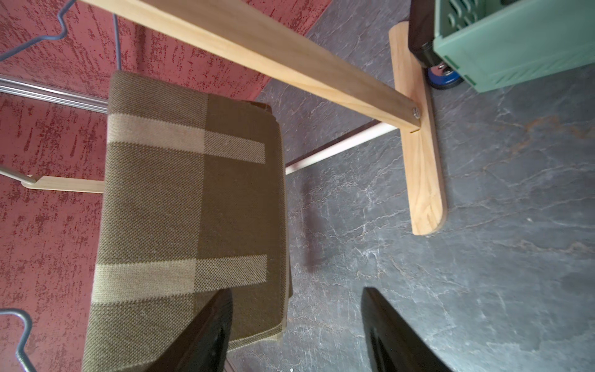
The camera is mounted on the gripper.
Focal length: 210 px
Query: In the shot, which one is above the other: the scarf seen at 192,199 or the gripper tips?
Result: In the shot, the scarf seen at 192,199 is above the gripper tips.
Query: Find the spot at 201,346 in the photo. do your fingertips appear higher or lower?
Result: The fingertips are higher in the photo.
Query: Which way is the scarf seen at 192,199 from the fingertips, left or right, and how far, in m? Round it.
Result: 0.11 meters to the left or so.
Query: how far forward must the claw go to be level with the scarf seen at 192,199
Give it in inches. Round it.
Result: The scarf seen at 192,199 is 5 inches ahead.
